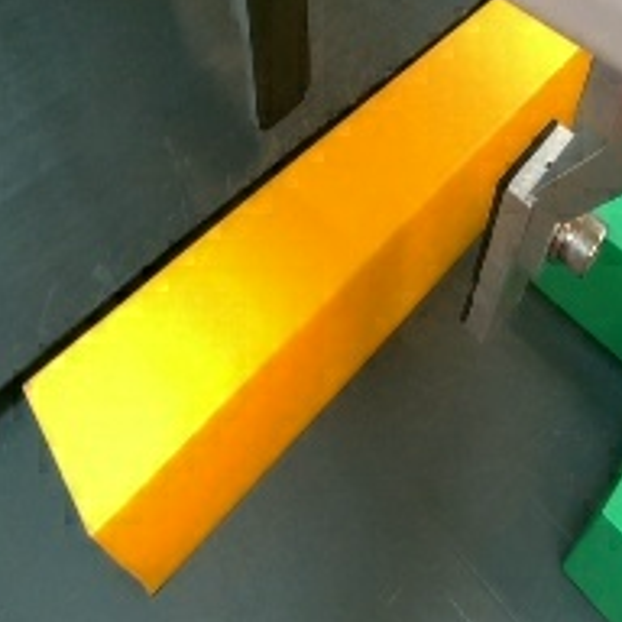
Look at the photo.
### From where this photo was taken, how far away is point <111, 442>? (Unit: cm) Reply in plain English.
Depth: 11.5 cm.

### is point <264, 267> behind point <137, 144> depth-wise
No

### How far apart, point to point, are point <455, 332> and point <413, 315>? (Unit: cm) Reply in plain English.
1.4 cm

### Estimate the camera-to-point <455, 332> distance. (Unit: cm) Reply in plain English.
About 16.4 cm.

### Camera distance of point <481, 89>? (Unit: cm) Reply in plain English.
Somewhere near 16.2 cm.

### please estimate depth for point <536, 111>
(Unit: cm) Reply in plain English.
It's roughly 16.8 cm from the lens.

